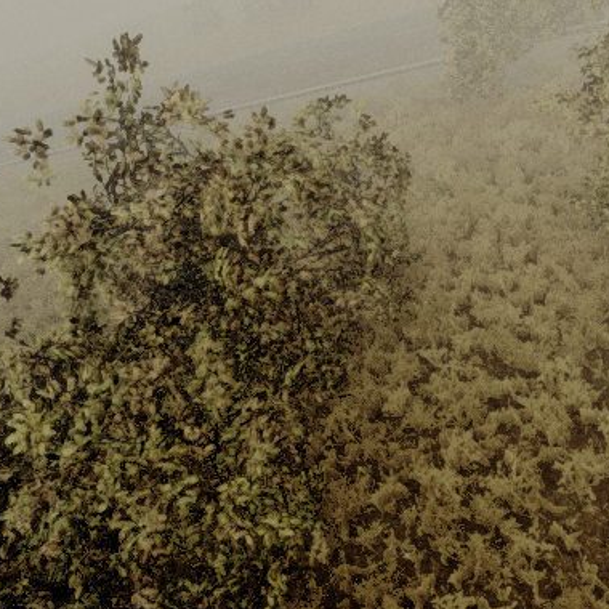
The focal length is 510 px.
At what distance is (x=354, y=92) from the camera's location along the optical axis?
17.8 meters

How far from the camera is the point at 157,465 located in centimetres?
417

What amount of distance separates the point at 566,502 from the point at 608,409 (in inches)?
58.9

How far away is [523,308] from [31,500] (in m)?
7.48

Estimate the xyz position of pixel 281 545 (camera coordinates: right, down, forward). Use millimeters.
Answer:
(-230, 2400, 5486)

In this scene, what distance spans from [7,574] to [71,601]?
100cm

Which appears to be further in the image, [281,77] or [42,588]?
[281,77]

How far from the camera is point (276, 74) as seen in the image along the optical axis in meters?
21.3

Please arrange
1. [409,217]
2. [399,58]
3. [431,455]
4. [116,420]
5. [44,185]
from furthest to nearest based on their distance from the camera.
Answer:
1. [44,185]
2. [399,58]
3. [409,217]
4. [431,455]
5. [116,420]

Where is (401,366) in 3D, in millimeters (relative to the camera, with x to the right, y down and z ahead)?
(1550, 927, 8285)

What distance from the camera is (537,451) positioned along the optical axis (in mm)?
7061

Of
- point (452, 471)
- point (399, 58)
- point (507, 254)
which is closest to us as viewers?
point (452, 471)

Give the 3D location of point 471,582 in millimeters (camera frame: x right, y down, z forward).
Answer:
(1937, 3152, 6258)

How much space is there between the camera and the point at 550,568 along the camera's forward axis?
6.12 metres

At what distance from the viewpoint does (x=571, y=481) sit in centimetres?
640

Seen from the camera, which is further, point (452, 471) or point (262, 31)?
point (262, 31)

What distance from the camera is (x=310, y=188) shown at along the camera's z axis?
4572 millimetres

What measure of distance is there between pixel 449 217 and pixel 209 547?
7798 millimetres

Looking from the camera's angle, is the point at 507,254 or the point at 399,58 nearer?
the point at 507,254

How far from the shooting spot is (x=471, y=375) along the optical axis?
318 inches

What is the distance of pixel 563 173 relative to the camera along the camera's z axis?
10.7m
